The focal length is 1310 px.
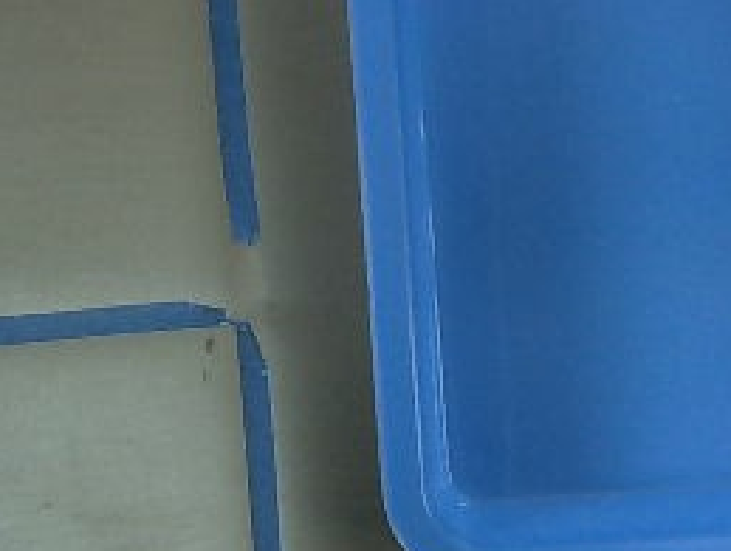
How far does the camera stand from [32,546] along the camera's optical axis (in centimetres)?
46.4

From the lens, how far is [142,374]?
46.2 centimetres

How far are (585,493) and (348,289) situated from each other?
11.2 centimetres

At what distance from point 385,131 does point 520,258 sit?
0.072 metres

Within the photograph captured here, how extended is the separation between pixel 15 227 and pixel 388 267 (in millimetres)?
134

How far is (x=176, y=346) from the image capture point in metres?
0.462

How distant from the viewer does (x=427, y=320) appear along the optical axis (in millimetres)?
460

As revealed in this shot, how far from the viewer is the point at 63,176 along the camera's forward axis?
0.456 m

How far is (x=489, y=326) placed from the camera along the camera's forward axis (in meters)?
0.465

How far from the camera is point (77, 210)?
1.498ft

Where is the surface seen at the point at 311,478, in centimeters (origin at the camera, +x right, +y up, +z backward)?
(-1.9, -7.3, -46.8)

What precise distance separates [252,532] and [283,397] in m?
0.051

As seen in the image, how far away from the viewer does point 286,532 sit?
469 mm

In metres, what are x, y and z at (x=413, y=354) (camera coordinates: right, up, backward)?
(0.016, -0.026, -0.435)

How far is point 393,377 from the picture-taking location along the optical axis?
0.434m

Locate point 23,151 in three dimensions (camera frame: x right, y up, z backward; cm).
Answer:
(-12.0, 4.4, -45.4)

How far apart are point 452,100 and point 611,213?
2.67 inches

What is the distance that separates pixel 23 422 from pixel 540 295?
7.44 inches
